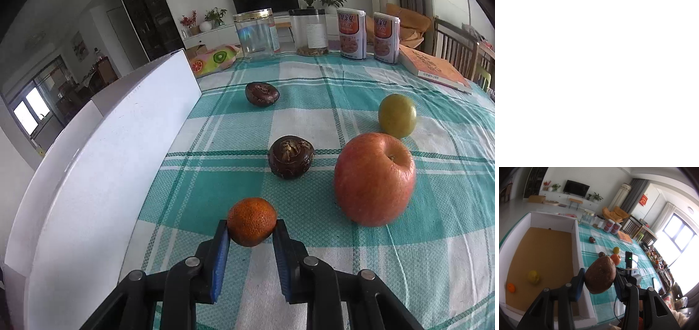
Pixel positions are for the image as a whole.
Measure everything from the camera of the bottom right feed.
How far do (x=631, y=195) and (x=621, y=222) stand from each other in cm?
115.5

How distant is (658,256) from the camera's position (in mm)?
1229

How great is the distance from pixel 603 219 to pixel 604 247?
0.269 metres

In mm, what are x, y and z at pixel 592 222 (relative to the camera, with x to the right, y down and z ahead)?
(-47, -245, 650)

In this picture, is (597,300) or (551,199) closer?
(597,300)

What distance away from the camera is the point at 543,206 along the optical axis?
1553mm

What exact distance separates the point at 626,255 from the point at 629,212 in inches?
104.56

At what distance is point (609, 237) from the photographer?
65.9 cm

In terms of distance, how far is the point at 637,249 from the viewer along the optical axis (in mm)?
794

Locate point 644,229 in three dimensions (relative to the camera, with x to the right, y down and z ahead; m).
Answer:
(2.012, -0.870, 2.791)

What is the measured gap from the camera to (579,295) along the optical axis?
2.86 inches

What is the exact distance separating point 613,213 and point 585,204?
104.1 cm

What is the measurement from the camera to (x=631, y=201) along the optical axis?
2149 mm

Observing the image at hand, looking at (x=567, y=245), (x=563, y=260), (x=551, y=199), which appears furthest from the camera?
(x=551, y=199)

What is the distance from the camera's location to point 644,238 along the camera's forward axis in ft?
10.014

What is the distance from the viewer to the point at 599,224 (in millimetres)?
647

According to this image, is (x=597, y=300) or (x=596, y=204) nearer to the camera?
(x=597, y=300)
